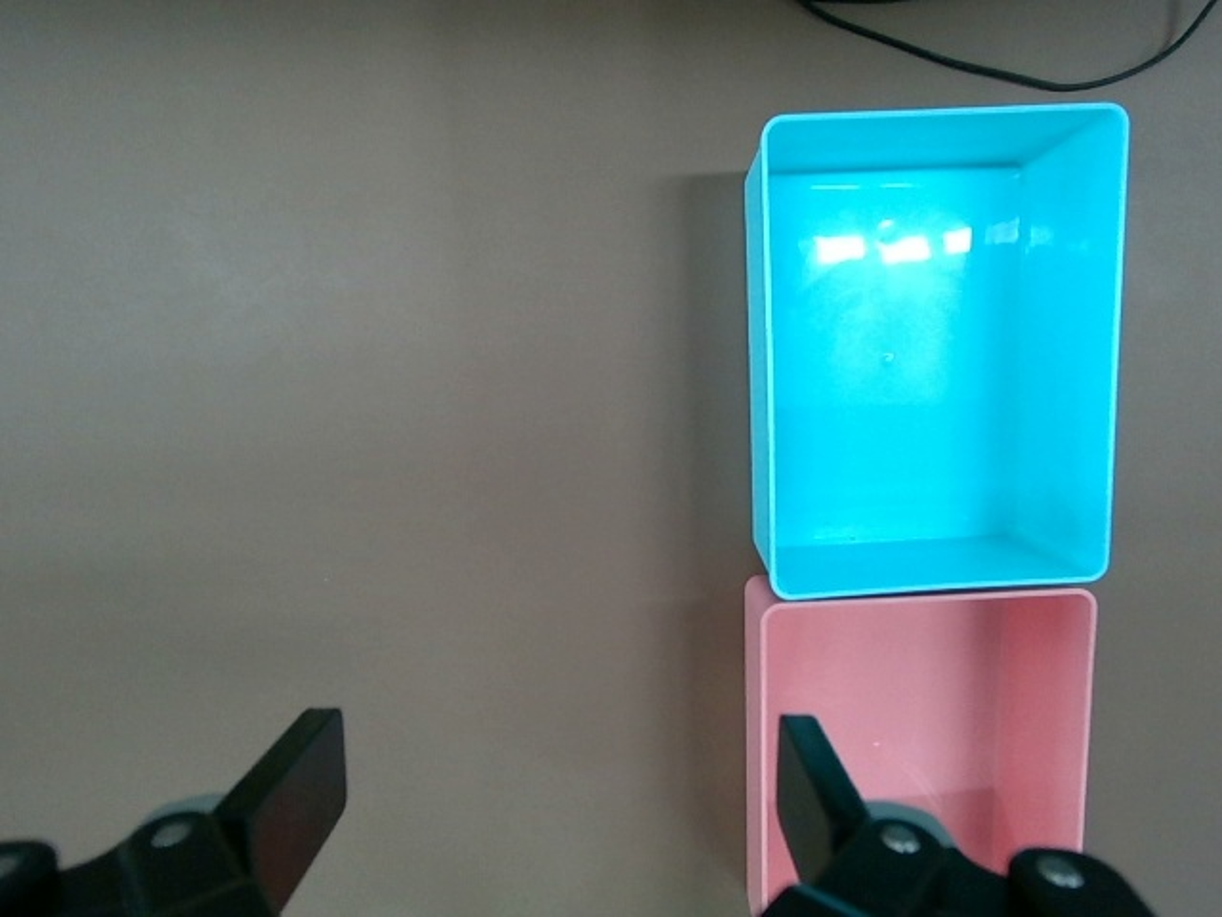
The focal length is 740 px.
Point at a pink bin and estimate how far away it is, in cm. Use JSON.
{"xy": [948, 698], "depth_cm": 62.5}
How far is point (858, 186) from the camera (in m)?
0.575
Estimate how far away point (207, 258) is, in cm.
56.6
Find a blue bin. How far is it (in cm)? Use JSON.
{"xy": [936, 266], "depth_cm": 58.5}
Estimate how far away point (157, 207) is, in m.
0.560
